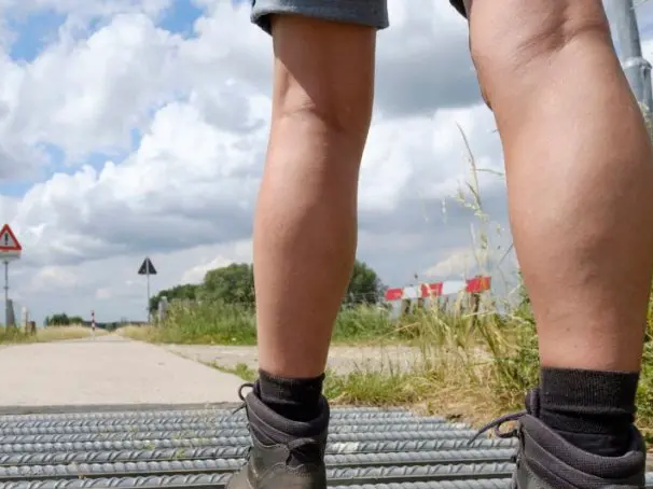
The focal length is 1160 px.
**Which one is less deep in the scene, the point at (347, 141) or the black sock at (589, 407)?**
Looks like the black sock at (589, 407).

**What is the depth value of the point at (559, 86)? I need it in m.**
About 0.933 meters from the camera.

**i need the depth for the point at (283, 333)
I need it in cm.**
Roughly 111.9 centimeters from the viewpoint.

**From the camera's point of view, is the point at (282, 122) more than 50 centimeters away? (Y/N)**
Y.

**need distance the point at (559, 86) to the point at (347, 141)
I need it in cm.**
~24.8 centimeters

